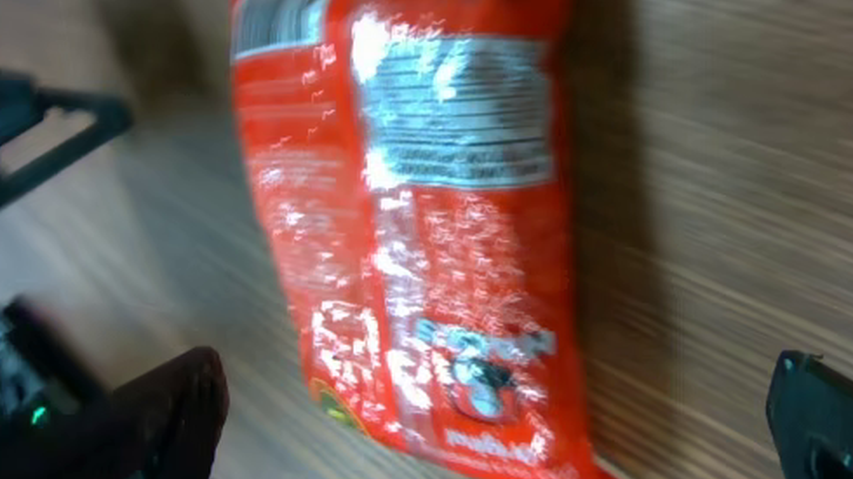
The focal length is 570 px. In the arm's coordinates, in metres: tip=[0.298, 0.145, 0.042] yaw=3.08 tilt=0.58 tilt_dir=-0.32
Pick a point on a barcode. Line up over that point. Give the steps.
Barcode: pixel (281, 11)
Spot straight below the gripper: (617, 257)
Gap right in the image ~ -0.079 m
Gap up in the image ~ 0.058 m
Image right, in the arm's axes = (cos(yaw), sin(yaw)) = (cos(3.08), sin(3.08)) = (-0.998, 0.062)
Image up, in the arm's axes = (-sin(yaw), cos(yaw)) = (-0.062, -0.998)
Move = gap right * image right + gap up * image up = -0.079 * (-0.998, 0.062) + 0.058 * (-0.062, -0.998) = (0.075, -0.063) m
Target = tip + move = (0.298, 0.145) + (0.075, -0.063) = (0.373, 0.082) m
Length of the move = sqrt(0.075**2 + (-0.063)**2) = 0.098 m
Already lined up (within 0.02 m)? 0.098 >= 0.02, so no
